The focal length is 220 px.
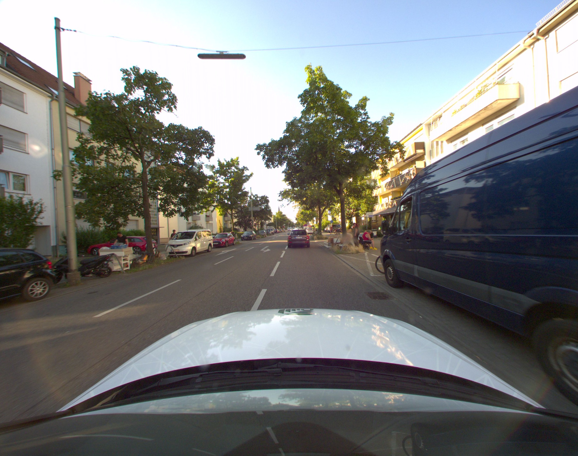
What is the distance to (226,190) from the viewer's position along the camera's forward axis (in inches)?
995

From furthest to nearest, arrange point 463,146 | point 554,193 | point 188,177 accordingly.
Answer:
point 188,177 → point 463,146 → point 554,193

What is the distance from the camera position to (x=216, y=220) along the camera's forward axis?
163ft

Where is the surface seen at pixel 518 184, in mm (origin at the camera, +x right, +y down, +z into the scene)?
(2212, -407, 2121)

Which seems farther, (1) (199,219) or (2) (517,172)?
(1) (199,219)

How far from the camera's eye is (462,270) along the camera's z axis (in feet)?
9.44

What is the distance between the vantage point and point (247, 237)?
32995mm

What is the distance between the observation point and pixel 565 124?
1.78 m

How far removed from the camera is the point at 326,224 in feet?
193

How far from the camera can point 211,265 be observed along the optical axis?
9.67m

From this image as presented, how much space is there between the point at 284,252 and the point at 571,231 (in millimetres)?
12394

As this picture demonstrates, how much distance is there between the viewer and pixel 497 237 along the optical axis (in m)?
2.33

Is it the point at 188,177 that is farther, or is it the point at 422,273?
the point at 188,177

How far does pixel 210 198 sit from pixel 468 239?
83.4ft

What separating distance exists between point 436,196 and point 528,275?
66.8 inches

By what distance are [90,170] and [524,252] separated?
1265 cm

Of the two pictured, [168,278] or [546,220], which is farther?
[168,278]

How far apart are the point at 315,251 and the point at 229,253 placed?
614 centimetres

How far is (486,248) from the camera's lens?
2509 millimetres

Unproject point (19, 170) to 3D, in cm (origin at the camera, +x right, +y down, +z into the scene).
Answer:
(-1791, -365, 1413)

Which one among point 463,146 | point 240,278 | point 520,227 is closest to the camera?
point 520,227

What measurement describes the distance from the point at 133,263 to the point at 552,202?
13.1 meters

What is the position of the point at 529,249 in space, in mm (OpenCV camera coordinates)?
(2191, 204, 2001)
